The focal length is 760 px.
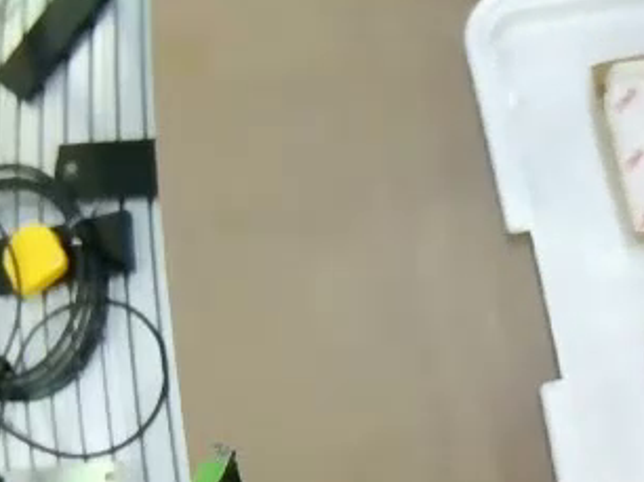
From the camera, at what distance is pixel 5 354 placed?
0.669 meters

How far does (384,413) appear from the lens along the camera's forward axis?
0.484 meters

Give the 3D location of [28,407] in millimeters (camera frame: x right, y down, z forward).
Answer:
(-284, 155, 685)

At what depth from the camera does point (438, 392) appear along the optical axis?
48.1 centimetres

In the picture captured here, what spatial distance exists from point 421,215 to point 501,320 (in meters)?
0.089

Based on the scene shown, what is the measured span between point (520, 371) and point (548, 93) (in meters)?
0.194

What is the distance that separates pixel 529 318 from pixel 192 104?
293mm

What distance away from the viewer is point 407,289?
0.501 metres

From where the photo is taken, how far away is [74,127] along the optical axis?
0.755 m

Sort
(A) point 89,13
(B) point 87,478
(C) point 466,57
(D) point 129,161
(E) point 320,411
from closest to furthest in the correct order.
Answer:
(E) point 320,411 < (C) point 466,57 < (B) point 87,478 < (D) point 129,161 < (A) point 89,13

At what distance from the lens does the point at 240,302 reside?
0.521m

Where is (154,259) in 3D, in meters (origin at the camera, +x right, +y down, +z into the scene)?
(-0.155, 0.017, 0.695)

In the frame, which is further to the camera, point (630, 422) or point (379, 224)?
point (379, 224)

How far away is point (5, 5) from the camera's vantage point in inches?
32.13

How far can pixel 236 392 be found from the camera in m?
0.506

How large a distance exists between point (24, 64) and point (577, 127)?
0.578m

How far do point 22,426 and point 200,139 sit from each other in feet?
1.119

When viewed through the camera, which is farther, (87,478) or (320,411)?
(87,478)

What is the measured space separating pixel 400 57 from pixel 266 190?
13.7 centimetres

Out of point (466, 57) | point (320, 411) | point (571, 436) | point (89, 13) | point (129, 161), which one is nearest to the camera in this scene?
point (571, 436)

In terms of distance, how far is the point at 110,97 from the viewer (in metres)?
0.759

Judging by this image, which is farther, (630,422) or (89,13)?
(89,13)

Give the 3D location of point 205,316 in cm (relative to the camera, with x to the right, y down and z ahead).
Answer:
(-8.1, 5.2, 52.3)
